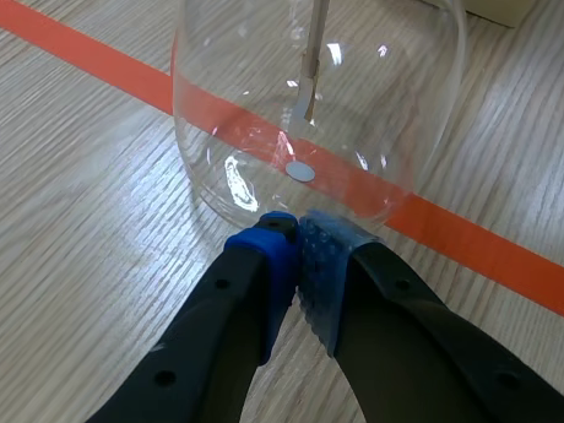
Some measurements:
Q1. More than 10 centimetres between the camera and the surface at (506, 103)?
(a) No
(b) Yes
A1. b

Q2. More than 8 centimetres between the camera and the surface at (194, 232)?
(a) Yes
(b) No
A2. a

Q3. More than 38 centimetres between the camera and the surface at (129, 331)?
(a) No
(b) Yes
A3. a

Q4. More than 50 centimetres between the camera and the surface at (112, 64)?
(a) Yes
(b) No
A4. b

